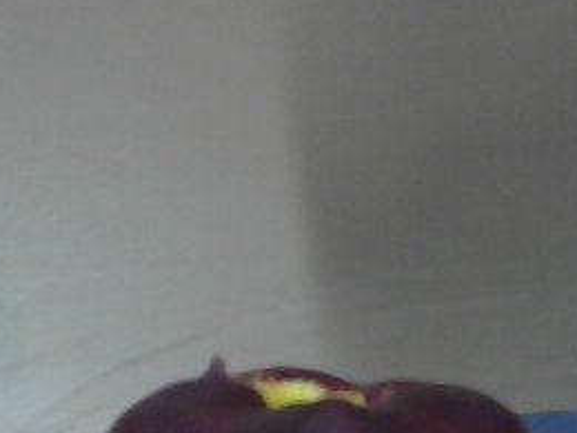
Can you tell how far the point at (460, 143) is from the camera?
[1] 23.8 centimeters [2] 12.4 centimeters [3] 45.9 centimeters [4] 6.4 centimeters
1

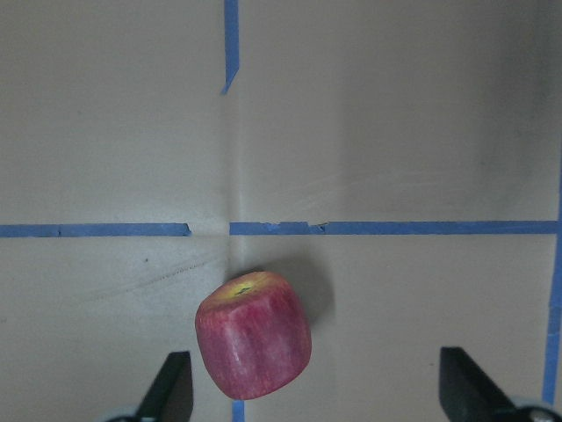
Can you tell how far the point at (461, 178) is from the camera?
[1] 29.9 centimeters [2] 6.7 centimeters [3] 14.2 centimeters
1

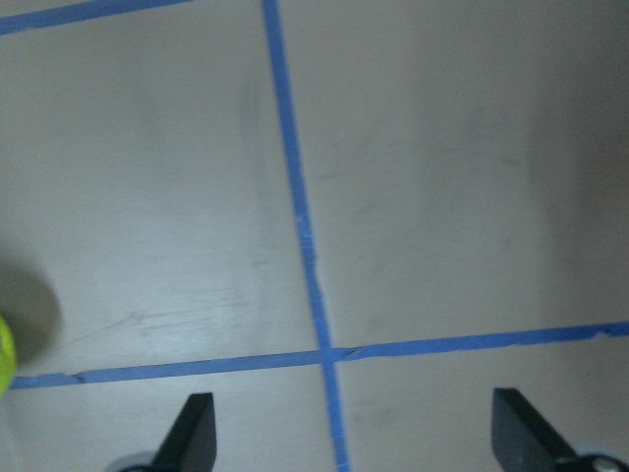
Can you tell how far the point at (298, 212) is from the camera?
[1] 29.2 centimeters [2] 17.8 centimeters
1

